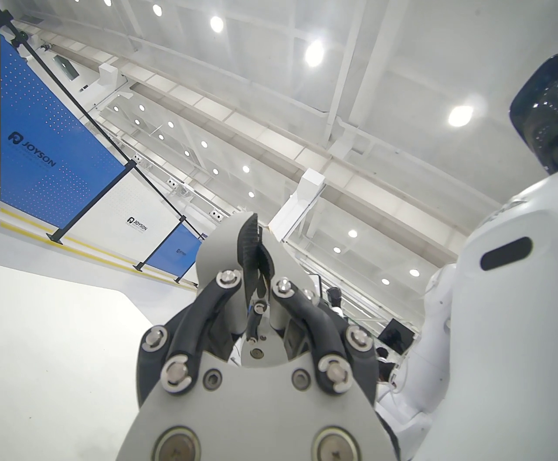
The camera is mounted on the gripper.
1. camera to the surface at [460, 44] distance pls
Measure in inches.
About 91.1 inches
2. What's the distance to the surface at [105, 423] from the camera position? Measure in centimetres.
About 28.2 centimetres
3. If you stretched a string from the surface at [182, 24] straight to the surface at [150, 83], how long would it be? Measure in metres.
About 1.923 metres
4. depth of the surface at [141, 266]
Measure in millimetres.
About 2978 millimetres
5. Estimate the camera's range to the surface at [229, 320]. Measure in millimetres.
About 99 millimetres
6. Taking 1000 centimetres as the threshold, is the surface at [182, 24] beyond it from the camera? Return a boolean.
False
